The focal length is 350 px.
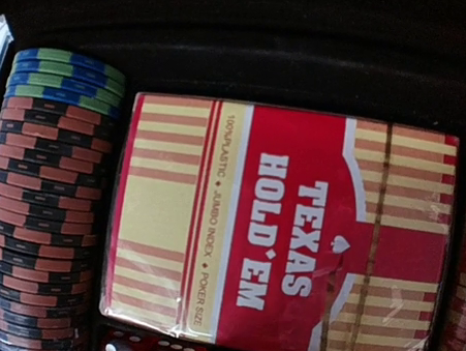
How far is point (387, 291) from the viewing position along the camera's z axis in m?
0.078

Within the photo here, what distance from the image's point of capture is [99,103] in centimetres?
9.2

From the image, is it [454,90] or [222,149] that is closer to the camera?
[454,90]

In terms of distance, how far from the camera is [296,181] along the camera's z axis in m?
0.086

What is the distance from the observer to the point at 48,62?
0.082 meters

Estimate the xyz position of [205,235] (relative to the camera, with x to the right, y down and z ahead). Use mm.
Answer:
(-7, 15, 88)

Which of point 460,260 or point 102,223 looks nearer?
point 460,260

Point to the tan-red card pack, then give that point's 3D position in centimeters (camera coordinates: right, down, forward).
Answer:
(281,242), at (1.2, 1.6, 8.4)

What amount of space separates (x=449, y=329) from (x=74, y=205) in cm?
10.5

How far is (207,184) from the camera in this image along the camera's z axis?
0.294 ft

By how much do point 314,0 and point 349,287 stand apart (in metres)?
0.069

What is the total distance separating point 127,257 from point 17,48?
7.6 centimetres

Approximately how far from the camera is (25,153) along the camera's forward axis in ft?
0.268

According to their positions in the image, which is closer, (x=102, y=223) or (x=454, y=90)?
(x=454, y=90)

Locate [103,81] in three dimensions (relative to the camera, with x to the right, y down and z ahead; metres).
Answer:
(-0.036, -0.026, 0.092)

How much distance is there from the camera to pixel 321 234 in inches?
3.26

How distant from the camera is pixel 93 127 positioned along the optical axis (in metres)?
0.091

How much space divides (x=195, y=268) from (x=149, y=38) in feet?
0.195
